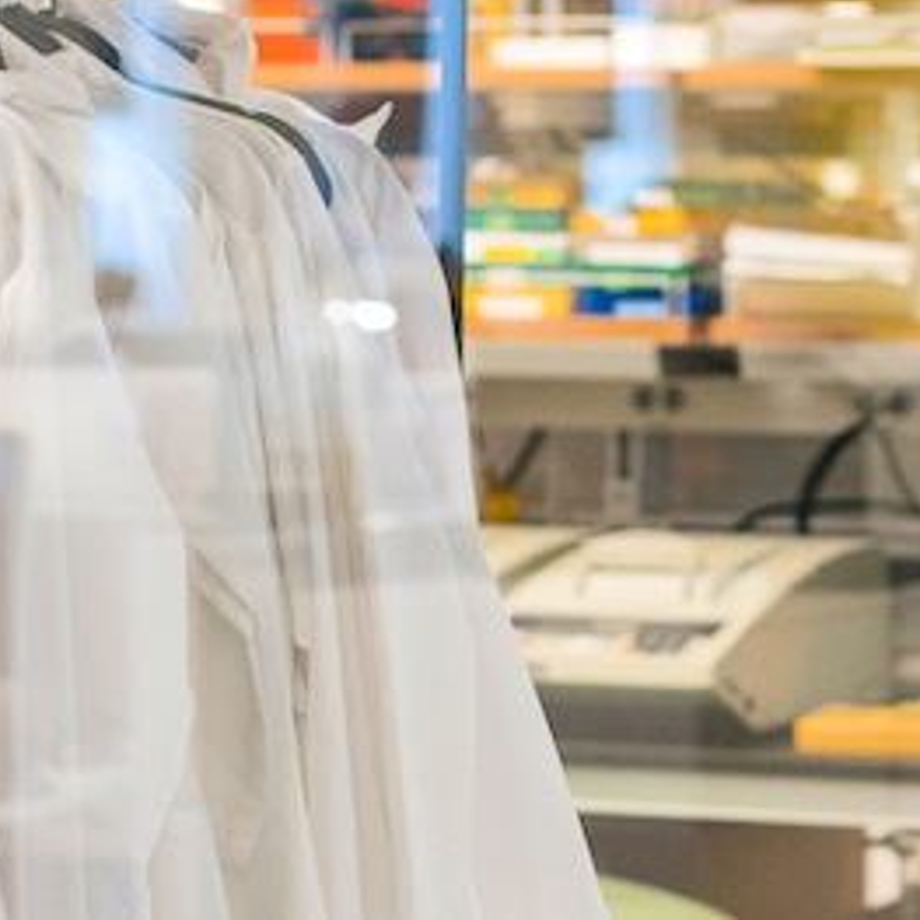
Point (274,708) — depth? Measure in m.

2.67 m

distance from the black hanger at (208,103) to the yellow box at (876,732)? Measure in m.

0.99 m

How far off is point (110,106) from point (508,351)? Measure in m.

0.51 m

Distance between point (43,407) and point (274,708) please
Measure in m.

0.36 m

